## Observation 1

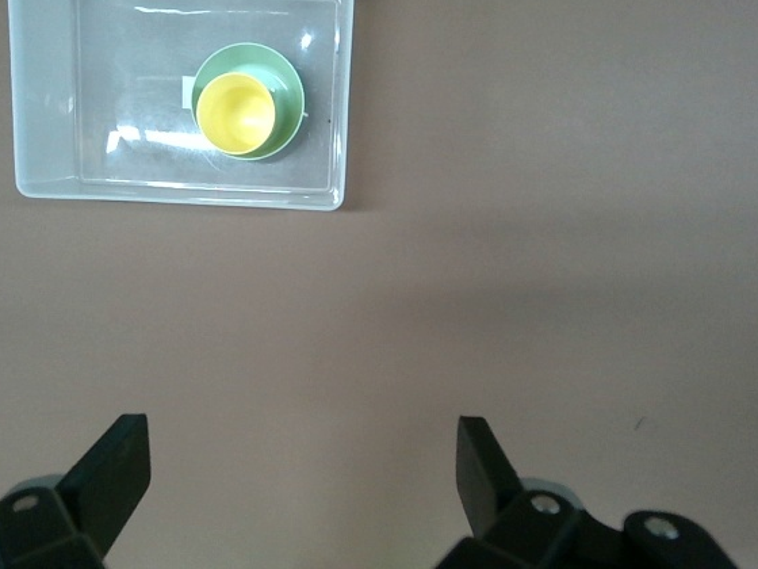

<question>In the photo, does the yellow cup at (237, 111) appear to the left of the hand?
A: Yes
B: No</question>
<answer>A</answer>
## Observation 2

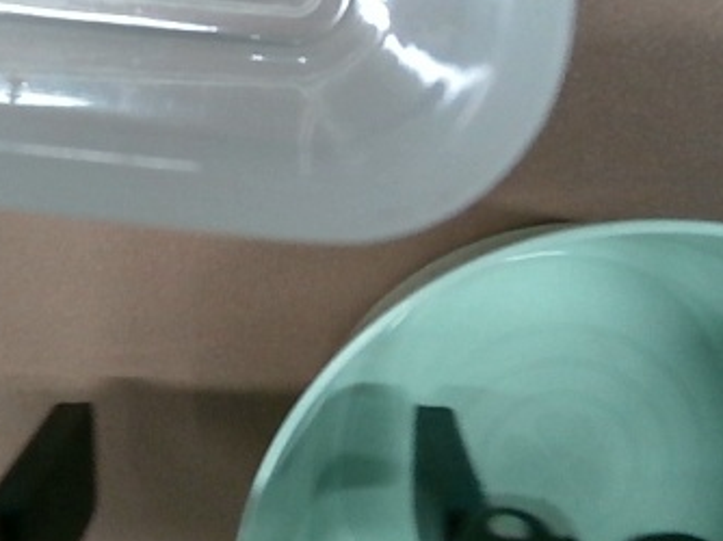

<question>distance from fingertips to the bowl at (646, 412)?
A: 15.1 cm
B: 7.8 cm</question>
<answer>B</answer>
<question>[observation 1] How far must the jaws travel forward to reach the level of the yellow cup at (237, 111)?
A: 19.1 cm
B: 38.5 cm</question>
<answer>B</answer>
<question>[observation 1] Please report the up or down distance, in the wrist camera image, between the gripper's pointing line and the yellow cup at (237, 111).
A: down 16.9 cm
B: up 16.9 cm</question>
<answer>B</answer>
